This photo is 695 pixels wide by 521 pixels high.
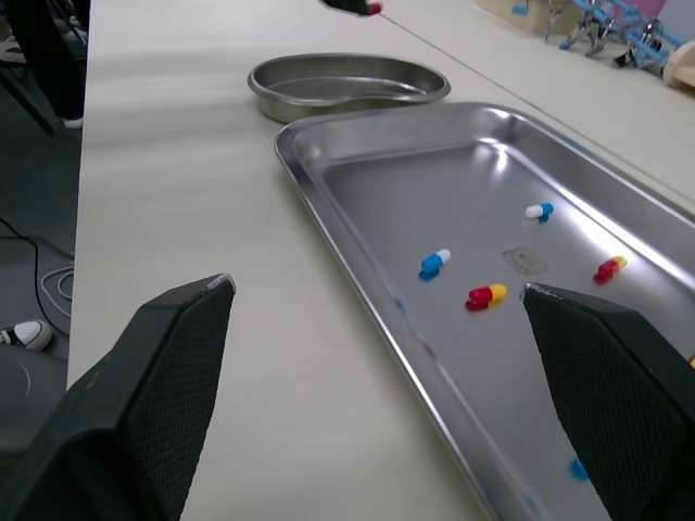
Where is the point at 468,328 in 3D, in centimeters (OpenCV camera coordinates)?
(5.6, 3.0, 19.7)

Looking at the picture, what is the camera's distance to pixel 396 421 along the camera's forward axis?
159mm

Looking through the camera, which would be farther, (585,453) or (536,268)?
(536,268)

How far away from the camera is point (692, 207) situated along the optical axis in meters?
0.29

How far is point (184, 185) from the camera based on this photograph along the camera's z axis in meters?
0.27

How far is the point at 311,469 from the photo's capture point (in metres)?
0.14

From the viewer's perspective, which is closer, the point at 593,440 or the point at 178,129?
the point at 593,440

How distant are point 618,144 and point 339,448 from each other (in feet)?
1.16

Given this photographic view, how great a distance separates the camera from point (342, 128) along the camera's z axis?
0.30 metres

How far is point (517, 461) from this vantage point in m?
0.15

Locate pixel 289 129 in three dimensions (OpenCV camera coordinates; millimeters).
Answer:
(-39, -88, 280)

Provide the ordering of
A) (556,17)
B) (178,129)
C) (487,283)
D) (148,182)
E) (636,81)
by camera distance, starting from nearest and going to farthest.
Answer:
(487,283) < (148,182) < (178,129) < (636,81) < (556,17)

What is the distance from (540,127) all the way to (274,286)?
24.3 cm

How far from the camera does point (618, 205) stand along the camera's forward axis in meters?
0.28

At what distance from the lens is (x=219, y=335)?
91 millimetres

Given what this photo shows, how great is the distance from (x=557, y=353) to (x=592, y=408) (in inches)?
0.59

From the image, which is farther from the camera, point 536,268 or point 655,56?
point 655,56

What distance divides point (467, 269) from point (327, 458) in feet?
0.41

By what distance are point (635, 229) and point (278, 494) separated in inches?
10.21

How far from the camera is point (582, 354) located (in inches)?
3.09

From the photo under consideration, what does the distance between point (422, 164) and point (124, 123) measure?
0.23 meters

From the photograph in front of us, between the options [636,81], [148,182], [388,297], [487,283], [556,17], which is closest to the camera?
[388,297]

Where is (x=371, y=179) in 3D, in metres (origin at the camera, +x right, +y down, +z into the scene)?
(0.016, -0.056, 0.287)
